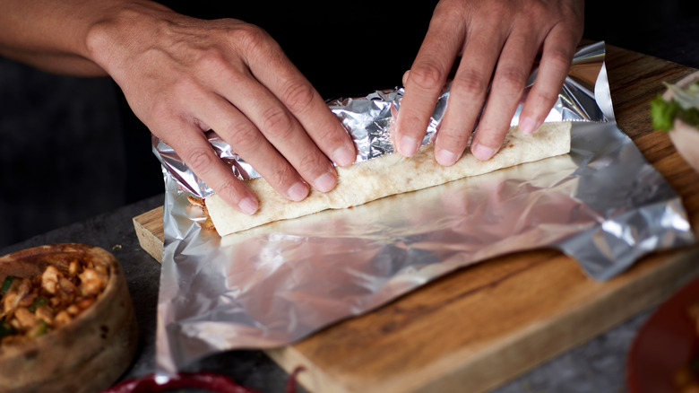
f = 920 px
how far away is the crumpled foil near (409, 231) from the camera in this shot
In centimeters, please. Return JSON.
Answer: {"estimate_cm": 54.0}
